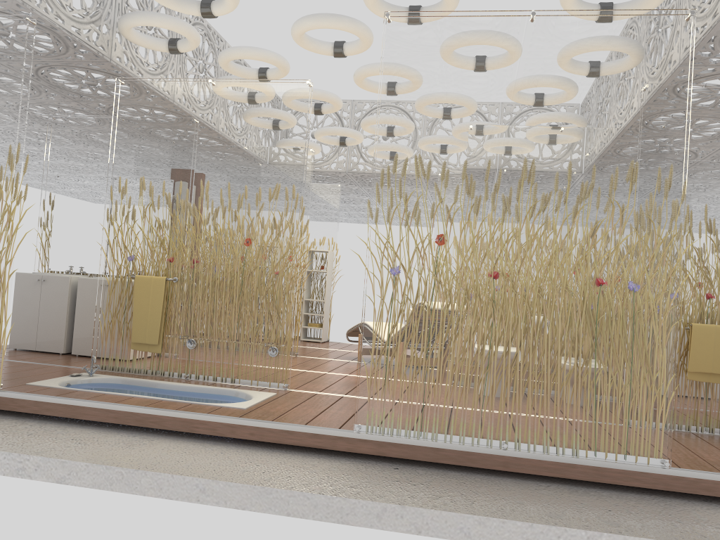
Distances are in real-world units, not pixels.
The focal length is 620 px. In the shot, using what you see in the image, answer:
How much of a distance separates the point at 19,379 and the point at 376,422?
2.89m

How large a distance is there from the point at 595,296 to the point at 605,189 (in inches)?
24.4

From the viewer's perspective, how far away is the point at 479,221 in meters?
3.71

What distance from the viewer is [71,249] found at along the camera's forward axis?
6941mm

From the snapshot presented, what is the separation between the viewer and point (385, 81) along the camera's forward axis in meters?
3.85

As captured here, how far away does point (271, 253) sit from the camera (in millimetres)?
5238

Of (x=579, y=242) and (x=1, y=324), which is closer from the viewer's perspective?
(x=579, y=242)

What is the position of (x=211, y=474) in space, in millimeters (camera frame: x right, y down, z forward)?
(-791, 1086, 3316)

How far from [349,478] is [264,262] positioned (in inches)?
91.1

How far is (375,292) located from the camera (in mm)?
3801

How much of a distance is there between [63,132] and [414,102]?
16.2 feet

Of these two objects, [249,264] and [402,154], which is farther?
[249,264]

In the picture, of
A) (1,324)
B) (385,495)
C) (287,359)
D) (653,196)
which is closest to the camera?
(385,495)

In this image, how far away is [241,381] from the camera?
17.2ft

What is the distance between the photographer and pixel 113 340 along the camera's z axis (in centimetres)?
546

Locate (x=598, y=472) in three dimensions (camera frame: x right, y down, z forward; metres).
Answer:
(1.35, 1.15, 3.55)

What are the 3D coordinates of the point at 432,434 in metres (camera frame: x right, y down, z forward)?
(0.43, 0.97, 3.70)

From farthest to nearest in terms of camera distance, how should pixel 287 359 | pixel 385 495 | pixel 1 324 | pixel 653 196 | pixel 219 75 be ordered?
pixel 219 75, pixel 287 359, pixel 1 324, pixel 653 196, pixel 385 495

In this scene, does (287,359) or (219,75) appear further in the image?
(219,75)

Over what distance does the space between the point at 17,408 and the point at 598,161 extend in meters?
4.06

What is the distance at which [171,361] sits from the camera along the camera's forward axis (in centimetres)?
535

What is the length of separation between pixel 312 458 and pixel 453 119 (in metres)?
2.22

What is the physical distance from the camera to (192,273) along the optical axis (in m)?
5.36
